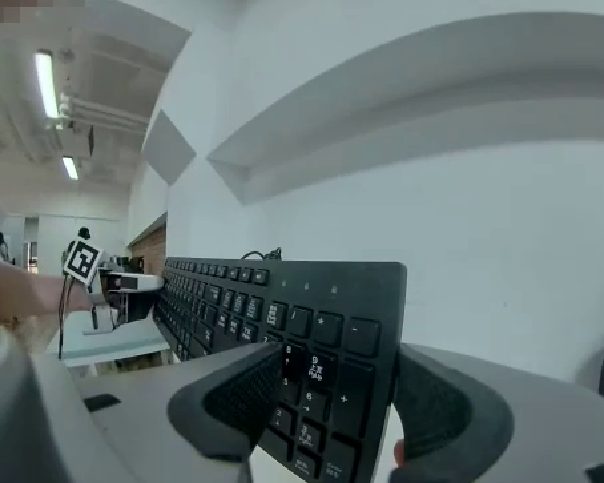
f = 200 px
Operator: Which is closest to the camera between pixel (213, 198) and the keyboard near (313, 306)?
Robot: The keyboard near (313, 306)
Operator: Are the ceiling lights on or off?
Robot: On
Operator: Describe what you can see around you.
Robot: A black keyboard with a number pad is held up between my dark gripper fingers, in front of a white wall with a recessed ledge. On the left, an arm reaches toward the keyboard's far end with a device carrying a black-and-white square marker. Behind it is a room with long ceiling lights.
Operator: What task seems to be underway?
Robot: Lifting or moving a keyboard
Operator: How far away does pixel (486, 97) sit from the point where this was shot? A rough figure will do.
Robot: About 244 millimeters
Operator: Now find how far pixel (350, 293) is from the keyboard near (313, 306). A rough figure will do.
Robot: About 22 millimeters
